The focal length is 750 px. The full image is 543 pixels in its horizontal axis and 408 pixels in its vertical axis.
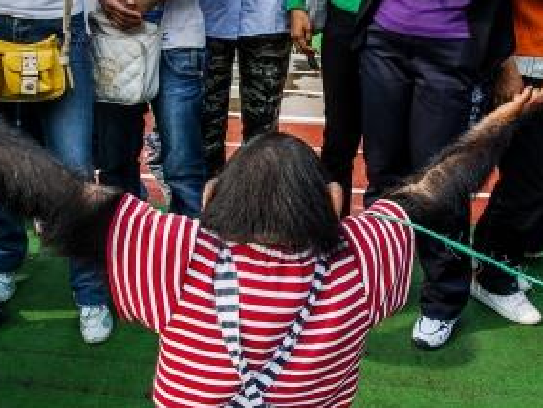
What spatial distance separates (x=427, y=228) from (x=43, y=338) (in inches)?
75.9

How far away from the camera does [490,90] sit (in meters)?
2.92

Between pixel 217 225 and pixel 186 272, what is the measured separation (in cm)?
11

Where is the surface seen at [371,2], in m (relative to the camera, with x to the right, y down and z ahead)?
(0.38, -0.77, 2.82)

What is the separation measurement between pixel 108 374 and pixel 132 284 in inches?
60.7

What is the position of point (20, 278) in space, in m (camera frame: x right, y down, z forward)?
(-1.20, 0.35, 3.55)

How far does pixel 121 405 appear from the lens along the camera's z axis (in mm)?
2768

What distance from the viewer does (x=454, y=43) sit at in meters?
2.72

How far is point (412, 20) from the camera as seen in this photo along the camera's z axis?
2.74 m

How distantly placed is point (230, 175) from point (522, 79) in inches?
72.4

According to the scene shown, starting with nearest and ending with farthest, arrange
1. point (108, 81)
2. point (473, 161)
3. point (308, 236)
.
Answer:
1. point (308, 236)
2. point (473, 161)
3. point (108, 81)

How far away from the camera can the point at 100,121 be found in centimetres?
298

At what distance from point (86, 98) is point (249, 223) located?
5.17 ft

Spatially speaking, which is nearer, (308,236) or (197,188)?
(308,236)

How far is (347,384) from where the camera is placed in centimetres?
159

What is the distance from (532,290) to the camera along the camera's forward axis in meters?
3.74

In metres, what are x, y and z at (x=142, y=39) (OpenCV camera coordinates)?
(-0.49, -0.63, 2.81)

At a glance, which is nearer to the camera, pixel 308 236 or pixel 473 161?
pixel 308 236

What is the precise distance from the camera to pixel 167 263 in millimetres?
1491

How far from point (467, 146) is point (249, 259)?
78 cm

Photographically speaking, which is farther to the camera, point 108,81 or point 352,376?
point 108,81

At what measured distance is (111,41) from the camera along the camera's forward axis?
9.21 feet

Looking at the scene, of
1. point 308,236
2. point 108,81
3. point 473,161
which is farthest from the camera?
point 108,81
